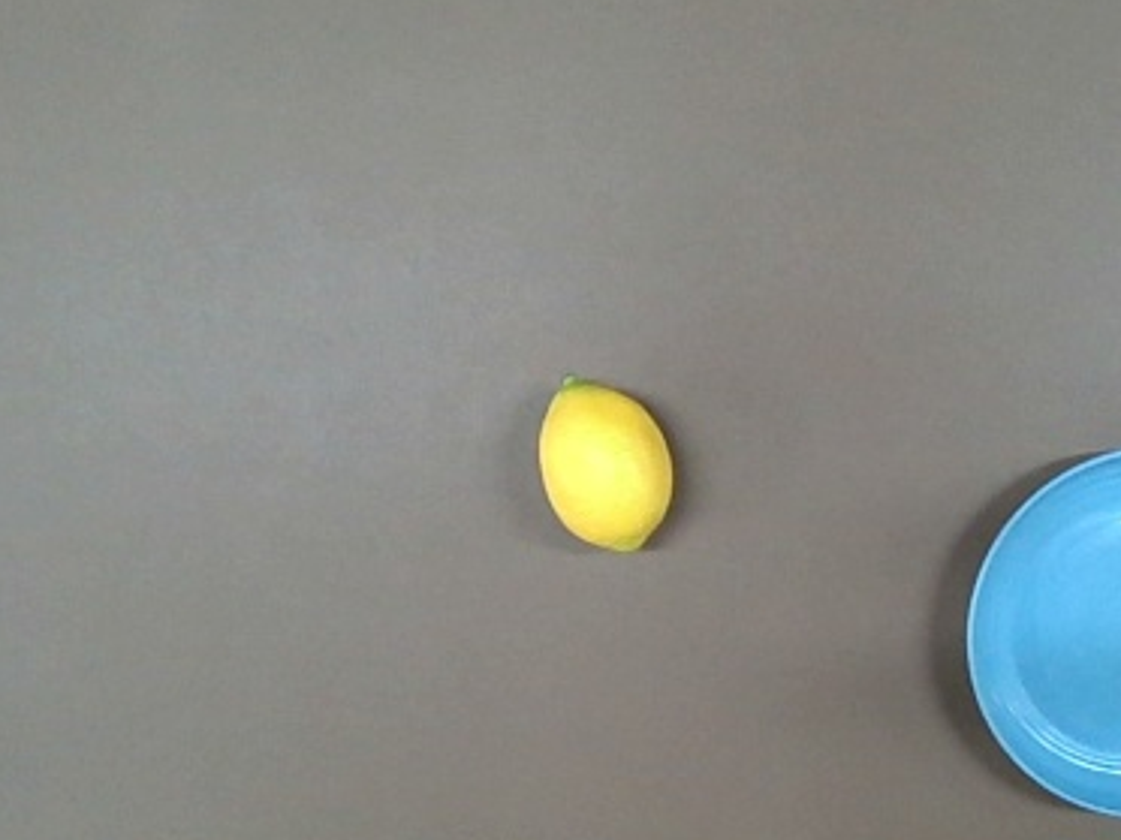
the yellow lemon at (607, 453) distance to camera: 57.0 cm
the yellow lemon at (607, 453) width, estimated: 6.4 cm
